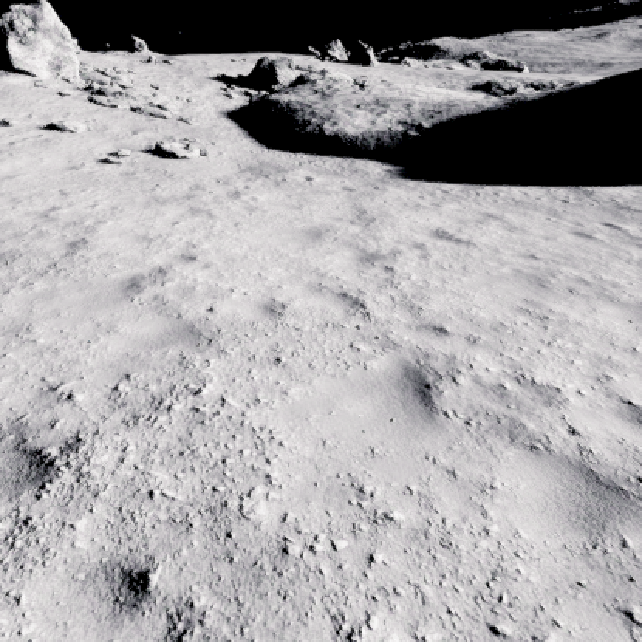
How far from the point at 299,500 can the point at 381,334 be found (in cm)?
271

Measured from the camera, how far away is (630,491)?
10.8 feet

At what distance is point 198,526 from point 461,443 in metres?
2.02

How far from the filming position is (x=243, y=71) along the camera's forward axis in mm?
39264

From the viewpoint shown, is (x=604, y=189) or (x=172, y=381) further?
(x=604, y=189)

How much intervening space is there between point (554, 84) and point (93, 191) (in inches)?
1355

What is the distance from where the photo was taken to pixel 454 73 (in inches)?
2298

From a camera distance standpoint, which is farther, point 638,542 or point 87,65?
point 87,65

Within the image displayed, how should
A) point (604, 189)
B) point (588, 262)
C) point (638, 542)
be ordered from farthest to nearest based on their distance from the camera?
point (604, 189) > point (588, 262) > point (638, 542)

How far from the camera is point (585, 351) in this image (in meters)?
5.31

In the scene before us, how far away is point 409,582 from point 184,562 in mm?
1276

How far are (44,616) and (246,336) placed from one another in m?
3.29

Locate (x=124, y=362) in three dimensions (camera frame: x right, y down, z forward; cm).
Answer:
(-190, 42, 483)

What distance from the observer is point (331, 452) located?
364cm

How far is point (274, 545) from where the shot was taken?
2.88 m

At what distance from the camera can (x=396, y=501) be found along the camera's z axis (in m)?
3.19

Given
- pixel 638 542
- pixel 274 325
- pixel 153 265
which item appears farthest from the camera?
pixel 153 265

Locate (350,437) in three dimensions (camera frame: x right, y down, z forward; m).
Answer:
(0.23, 0.91, 3.81)

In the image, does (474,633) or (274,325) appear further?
(274,325)

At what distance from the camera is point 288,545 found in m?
2.88

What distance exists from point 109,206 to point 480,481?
394 inches

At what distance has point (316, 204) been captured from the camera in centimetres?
1223

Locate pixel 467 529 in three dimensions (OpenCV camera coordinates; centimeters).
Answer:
(91, 130, 298)
